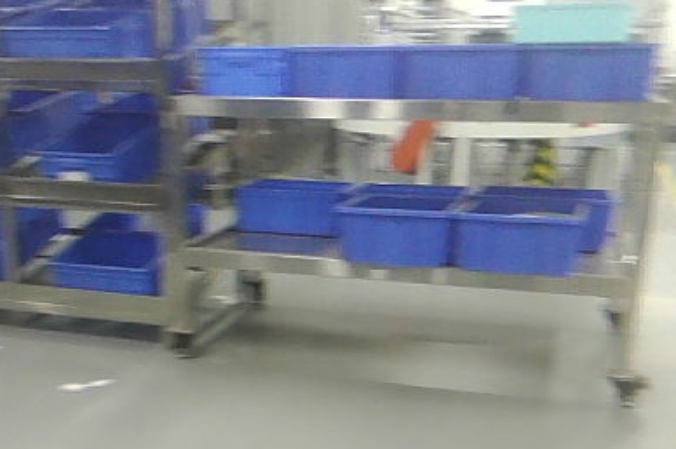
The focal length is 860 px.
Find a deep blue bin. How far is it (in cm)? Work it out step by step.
Pixel: (558, 72)
Opposite edges: (588, 46), (588, 100)
Span in pixels = 100 - 46 = 54 px
Physical span ≈ 14.0 cm
Depth = focal length × physical span / span in pixels = 860 × 14.0 / 54 = 223.0 cm
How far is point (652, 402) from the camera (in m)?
2.48
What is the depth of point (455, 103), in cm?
240.6
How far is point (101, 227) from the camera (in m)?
3.18
